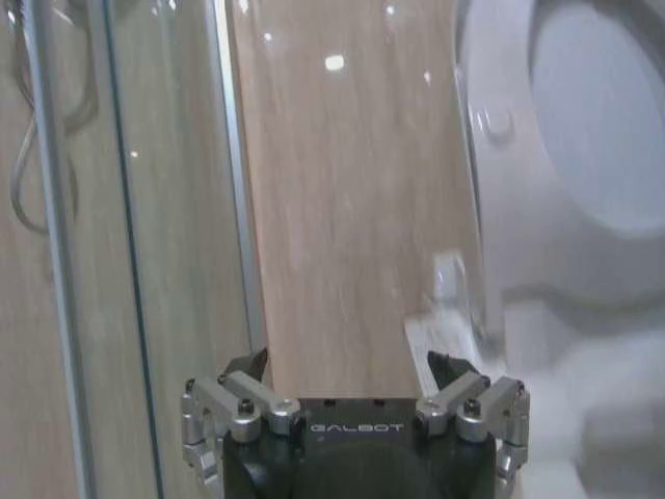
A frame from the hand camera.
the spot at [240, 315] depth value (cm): 68.5
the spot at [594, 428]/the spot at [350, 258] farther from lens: spot at [350, 258]
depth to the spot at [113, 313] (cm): 80.2
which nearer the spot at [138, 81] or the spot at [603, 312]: spot at [603, 312]
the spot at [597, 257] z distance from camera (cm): 38.4
